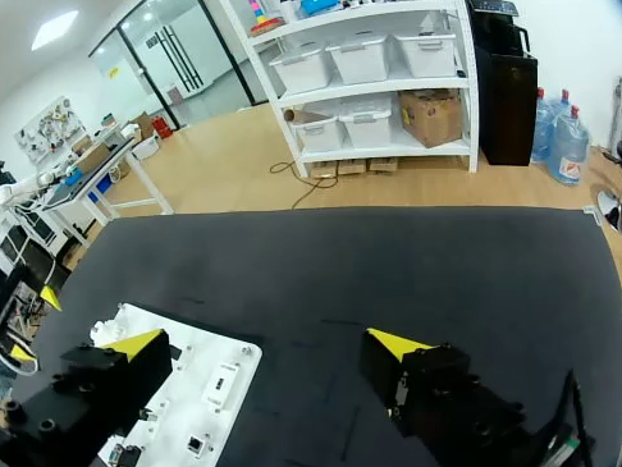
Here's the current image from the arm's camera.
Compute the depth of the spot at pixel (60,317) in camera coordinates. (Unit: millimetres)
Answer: 429mm
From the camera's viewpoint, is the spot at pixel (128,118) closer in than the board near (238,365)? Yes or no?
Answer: no
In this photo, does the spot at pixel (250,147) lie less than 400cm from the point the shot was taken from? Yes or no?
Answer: yes
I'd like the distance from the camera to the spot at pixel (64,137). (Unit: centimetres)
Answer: 201.4cm
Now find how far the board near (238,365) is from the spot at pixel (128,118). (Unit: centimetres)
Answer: 435.3cm
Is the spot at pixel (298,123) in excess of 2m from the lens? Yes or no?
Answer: no
